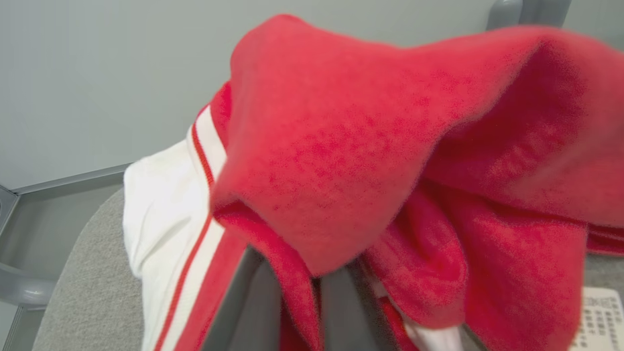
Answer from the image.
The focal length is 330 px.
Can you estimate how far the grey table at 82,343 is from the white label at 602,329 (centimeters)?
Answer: about 21.2 centimeters
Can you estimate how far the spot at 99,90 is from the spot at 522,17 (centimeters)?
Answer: about 60.7 centimeters
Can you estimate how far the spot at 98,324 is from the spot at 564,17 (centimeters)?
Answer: about 59.1 centimeters
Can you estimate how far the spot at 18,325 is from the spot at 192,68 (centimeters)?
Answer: about 49.6 centimeters
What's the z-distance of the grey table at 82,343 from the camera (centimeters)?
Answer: about 15.0 centimeters
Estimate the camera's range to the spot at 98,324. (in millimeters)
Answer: about 152 millimeters
